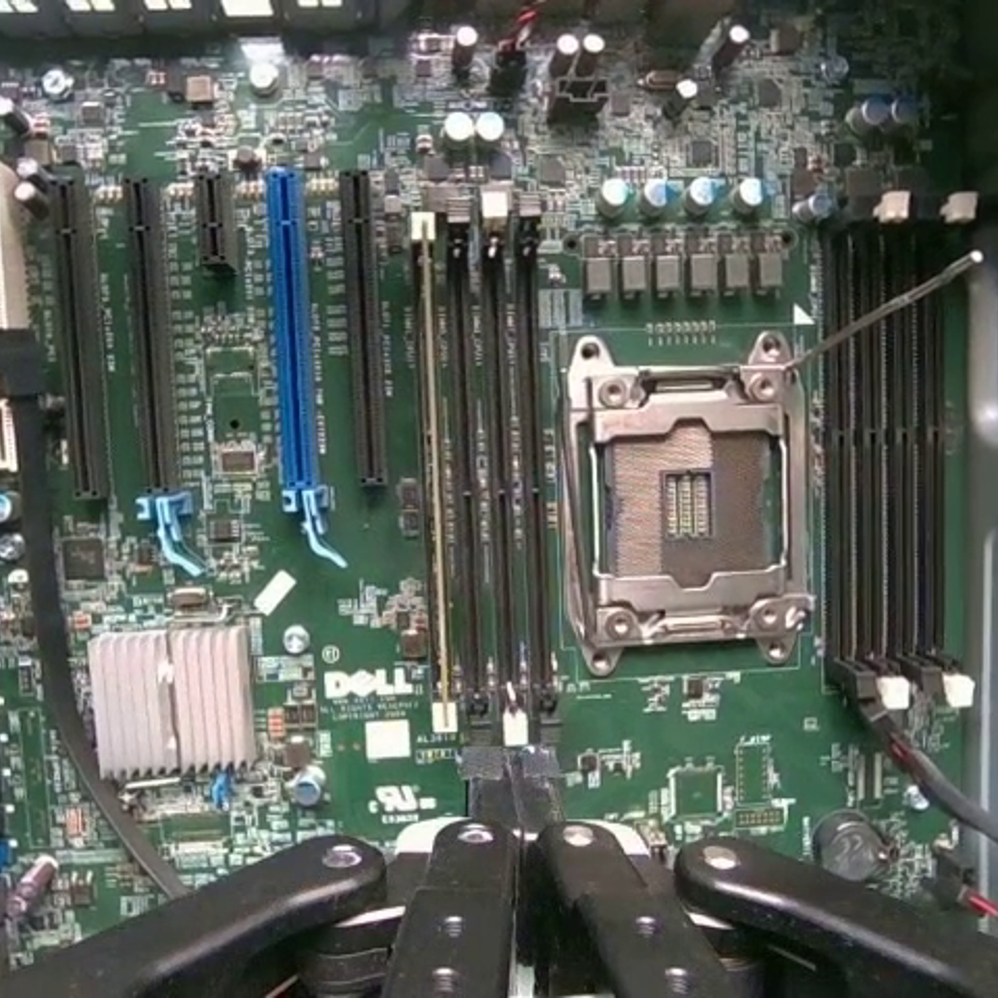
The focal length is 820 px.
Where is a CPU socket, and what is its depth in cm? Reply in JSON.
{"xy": [685, 458], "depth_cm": 24.8}
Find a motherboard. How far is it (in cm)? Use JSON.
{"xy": [458, 452], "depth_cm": 24.3}
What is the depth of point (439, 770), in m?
0.254
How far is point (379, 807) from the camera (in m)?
0.254
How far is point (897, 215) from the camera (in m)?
0.231
